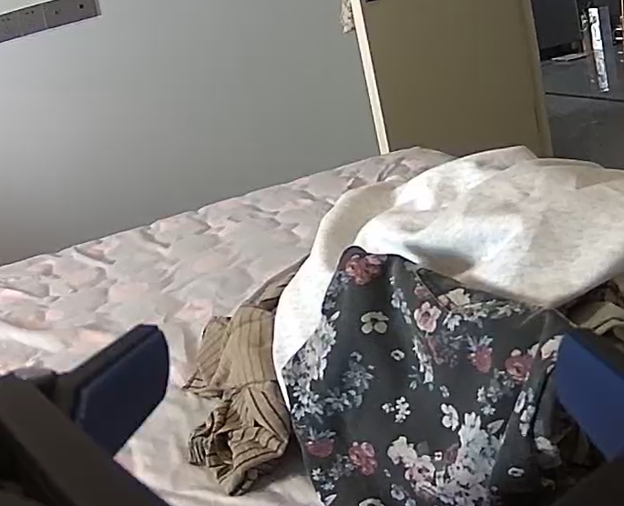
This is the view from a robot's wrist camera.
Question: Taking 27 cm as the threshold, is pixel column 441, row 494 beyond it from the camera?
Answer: yes

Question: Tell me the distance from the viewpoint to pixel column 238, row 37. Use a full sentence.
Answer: The camera's distance to pixel column 238, row 37 comes out to 211 cm.

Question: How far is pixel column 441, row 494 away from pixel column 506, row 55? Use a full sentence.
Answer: Pixel column 506, row 55 lies at a distance from pixel column 441, row 494 of about 219 cm.

